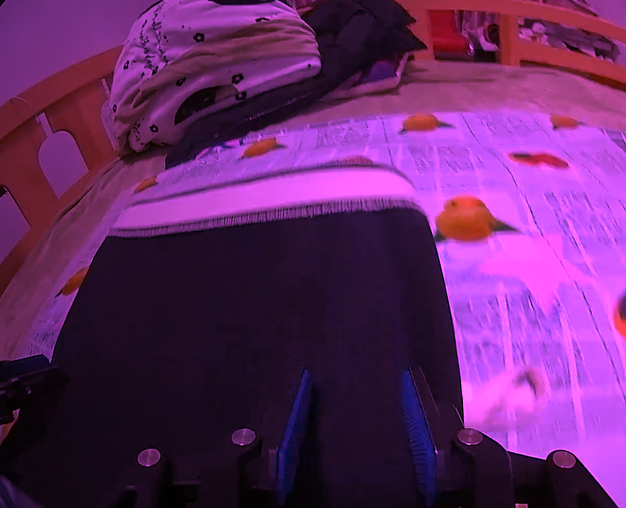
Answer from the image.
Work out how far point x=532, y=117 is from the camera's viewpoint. approximately 0.388 metres
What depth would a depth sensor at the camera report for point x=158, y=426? approximately 0.134 metres
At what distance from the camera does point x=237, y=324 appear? approximately 0.162 metres
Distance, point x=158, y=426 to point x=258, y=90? approximately 0.612 metres
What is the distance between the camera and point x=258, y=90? approximately 0.583 metres
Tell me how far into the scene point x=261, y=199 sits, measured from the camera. approximately 0.223 metres
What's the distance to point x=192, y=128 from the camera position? approximately 0.623 metres
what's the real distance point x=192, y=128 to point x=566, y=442 approximately 0.749 metres
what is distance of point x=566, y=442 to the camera approximately 0.103 metres
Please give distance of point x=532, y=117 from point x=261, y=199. approximately 0.451 metres
